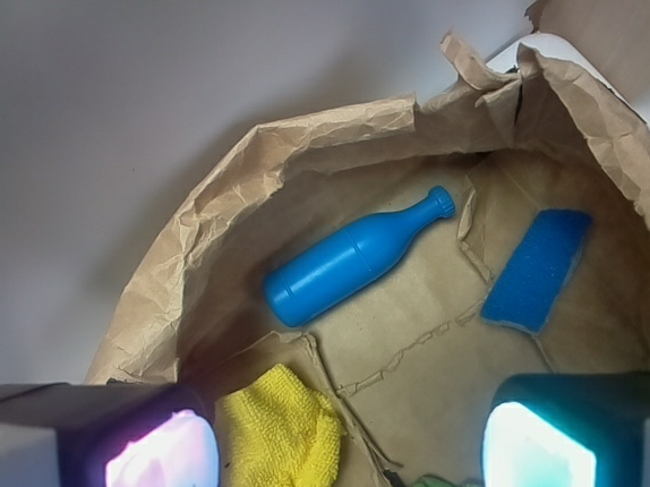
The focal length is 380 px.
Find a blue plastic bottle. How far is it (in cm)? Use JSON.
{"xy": [345, 261], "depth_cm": 19.4}
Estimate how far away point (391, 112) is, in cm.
12.7
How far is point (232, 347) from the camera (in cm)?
22.0
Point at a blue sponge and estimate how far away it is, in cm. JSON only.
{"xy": [539, 271], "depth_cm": 17.9}
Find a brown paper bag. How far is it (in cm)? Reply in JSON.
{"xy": [334, 126], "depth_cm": 13.1}
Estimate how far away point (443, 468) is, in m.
0.20
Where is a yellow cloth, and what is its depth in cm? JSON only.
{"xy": [282, 447], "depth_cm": 17.9}
